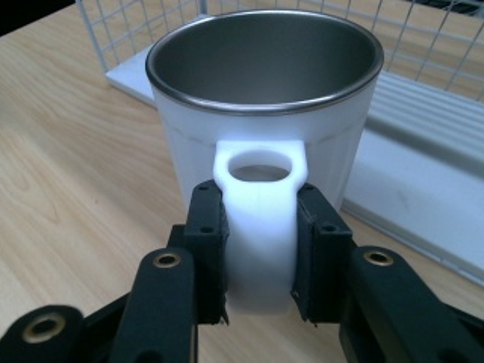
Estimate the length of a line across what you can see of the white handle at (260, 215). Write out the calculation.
True size ≈ 4.8 cm
Edges: (260, 142), (260, 313)
Size in the image = 313 - 142 = 171 px
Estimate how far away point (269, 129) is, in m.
0.095
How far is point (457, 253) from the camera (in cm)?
19.5
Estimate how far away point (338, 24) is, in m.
0.144
